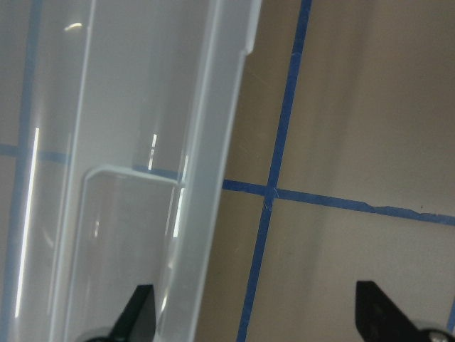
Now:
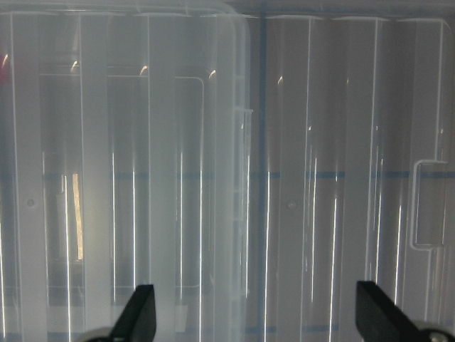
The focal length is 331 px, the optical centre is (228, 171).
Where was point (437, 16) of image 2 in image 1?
out of view
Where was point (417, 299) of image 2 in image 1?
out of view
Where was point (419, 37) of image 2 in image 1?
out of view
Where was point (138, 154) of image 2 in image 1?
out of view
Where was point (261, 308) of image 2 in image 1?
out of view
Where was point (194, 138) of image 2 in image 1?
out of view
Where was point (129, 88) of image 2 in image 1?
out of view
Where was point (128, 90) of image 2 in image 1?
out of view
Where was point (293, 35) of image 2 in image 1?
out of view
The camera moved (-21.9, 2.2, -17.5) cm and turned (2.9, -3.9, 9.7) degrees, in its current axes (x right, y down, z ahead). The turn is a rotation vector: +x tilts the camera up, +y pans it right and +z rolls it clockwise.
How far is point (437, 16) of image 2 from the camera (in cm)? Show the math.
In image 1: out of view, so can't triangulate
Depth ≈ 48.7 cm
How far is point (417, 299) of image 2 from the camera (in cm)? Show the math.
In image 1: out of view, so can't triangulate
Depth ≈ 52.1 cm
